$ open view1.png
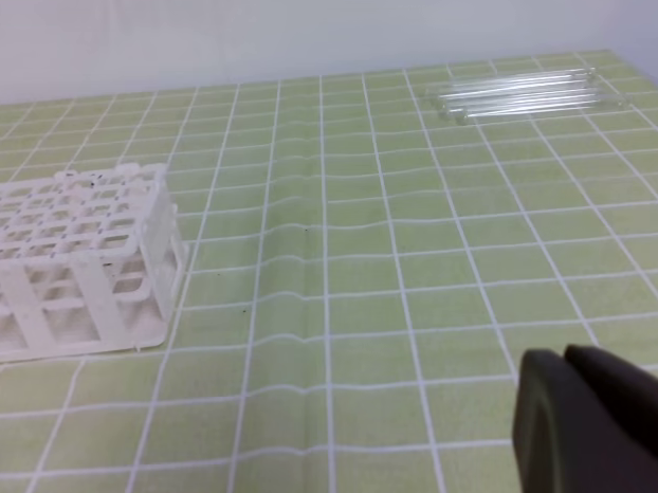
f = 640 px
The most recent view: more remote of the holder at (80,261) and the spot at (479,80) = the spot at (479,80)
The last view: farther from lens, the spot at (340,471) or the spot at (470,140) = the spot at (470,140)
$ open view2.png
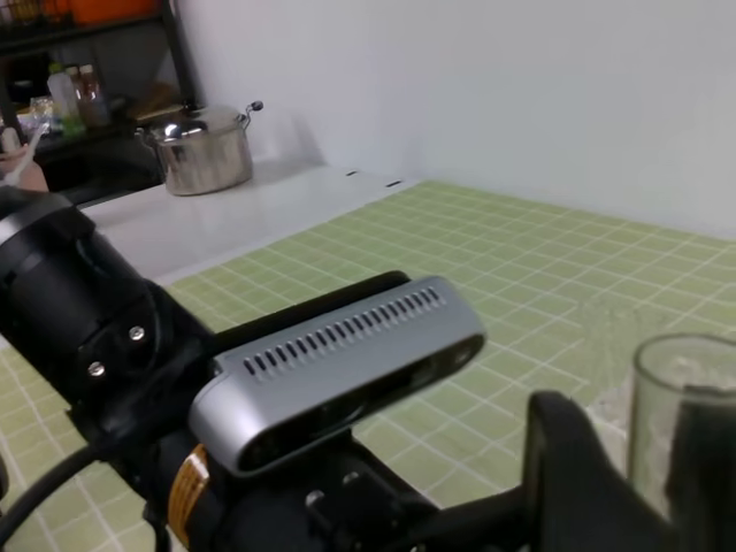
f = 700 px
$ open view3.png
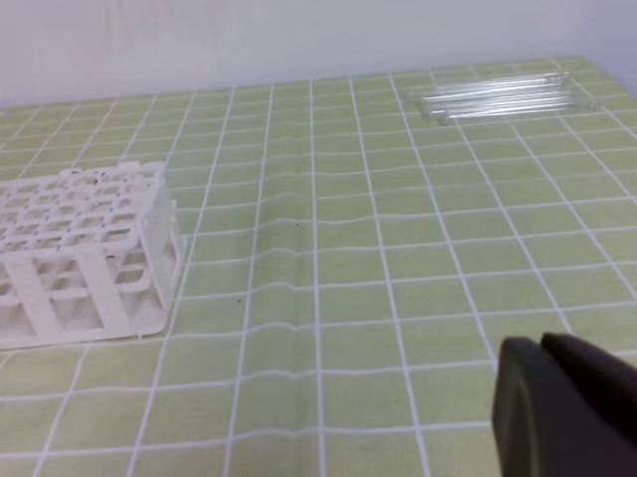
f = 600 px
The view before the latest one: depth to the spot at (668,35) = 81.3cm
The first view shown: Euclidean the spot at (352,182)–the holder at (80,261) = 23.9cm
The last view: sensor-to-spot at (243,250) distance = 42.8cm
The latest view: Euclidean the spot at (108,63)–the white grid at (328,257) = 46.8cm
